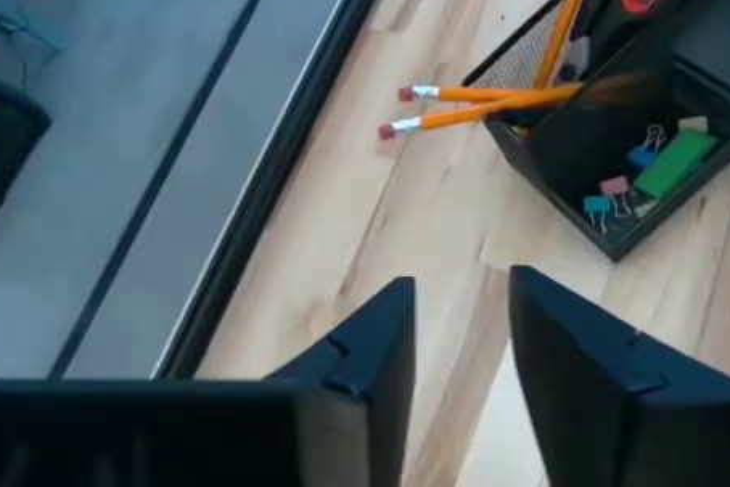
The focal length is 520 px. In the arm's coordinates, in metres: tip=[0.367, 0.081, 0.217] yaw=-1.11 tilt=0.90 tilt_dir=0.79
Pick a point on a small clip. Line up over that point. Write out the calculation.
Small clip: pixel (695, 122)
Going straight down, the gripper lands at: (585, 410)
Offset right in the image ≈ 0.089 m
Offset up in the image ≈ 0.155 m
Image right, in the arm's axes = (cos(yaw), sin(yaw)) = (cos(-1.11), sin(-1.11)) = (0.445, -0.896)
Image up, in the arm's axes = (-sin(yaw), cos(yaw)) = (0.896, 0.445)
Move = offset right · image right + offset up · image up = 0.089 · (0.445, -0.896) + 0.155 · (0.896, 0.445) = (0.178, -0.011) m
Target = tip + move = (0.367, 0.081) + (0.178, -0.011) = (0.545, 0.070) m
Distance to move = √(0.178² + (-0.011)²) = 0.178 m
Lined up before moving (within 0.02 m)? 0.178 ≥ 0.02, so no
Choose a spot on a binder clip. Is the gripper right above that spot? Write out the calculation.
Binder clip: pixel (613, 187)
Going straight down, the gripper lands at: (585, 410)
Offset right in the image ≈ 0.036 m
Offset up in the image ≈ 0.127 m
Image right, in the arm's axes = (cos(yaw), sin(yaw)) = (cos(-1.11), sin(-1.11)) = (0.445, -0.896)
Image up, in the arm's axes = (-sin(yaw), cos(yaw)) = (0.896, 0.445)
Move = offset right · image right + offset up · image up = 0.036 · (0.445, -0.896) + 0.127 · (0.896, 0.445) = (0.130, 0.024) m
Target = tip + move = (0.367, 0.081) + (0.130, 0.024) = (0.497, 0.105) m
Distance to move = √(0.130² + 0.024²) = 0.132 m
Lined up (within 0.02 m)? 0.132 ≥ 0.02, so no
